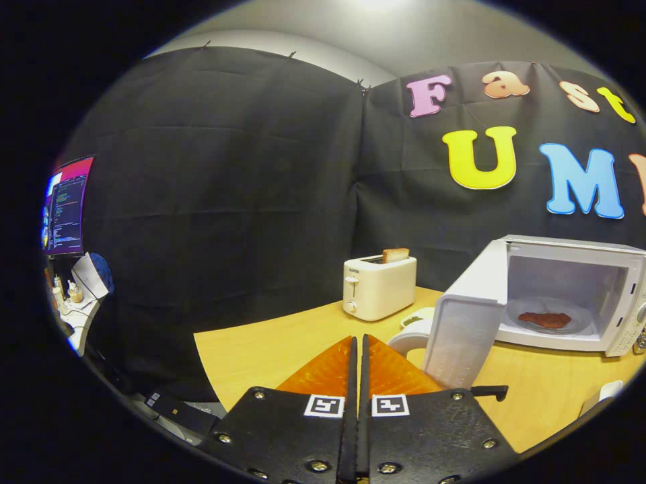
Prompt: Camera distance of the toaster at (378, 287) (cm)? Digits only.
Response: 51.1

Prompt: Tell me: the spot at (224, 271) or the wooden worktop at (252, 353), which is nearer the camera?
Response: wooden worktop at (252, 353)

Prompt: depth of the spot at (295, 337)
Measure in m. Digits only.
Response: 0.466

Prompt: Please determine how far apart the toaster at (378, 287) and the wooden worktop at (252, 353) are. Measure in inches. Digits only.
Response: 13.6

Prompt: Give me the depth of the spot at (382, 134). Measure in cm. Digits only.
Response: 98.7

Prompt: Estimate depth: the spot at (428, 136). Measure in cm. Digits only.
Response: 79.8

